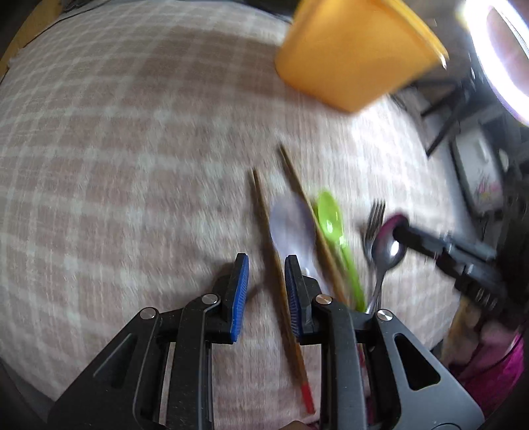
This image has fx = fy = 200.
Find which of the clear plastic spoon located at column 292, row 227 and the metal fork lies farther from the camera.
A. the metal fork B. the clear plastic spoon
A
